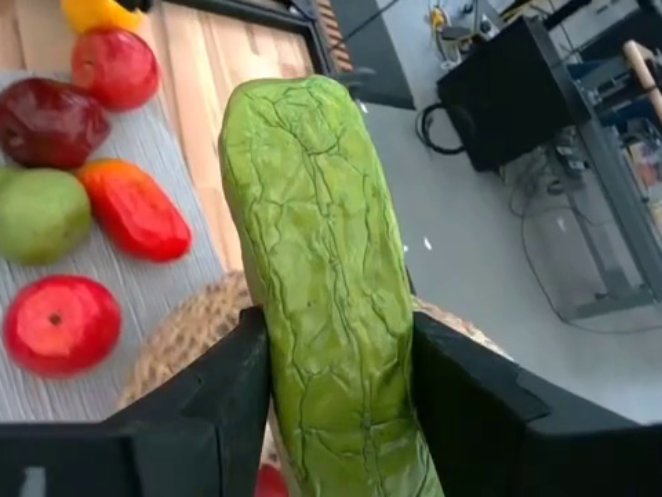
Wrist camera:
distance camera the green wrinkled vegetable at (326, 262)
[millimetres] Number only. 95
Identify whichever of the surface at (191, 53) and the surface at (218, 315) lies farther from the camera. surface at (191, 53)
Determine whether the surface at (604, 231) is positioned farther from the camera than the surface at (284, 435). yes
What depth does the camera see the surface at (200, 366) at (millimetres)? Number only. 73
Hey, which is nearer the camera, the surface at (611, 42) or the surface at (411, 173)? surface at (411, 173)
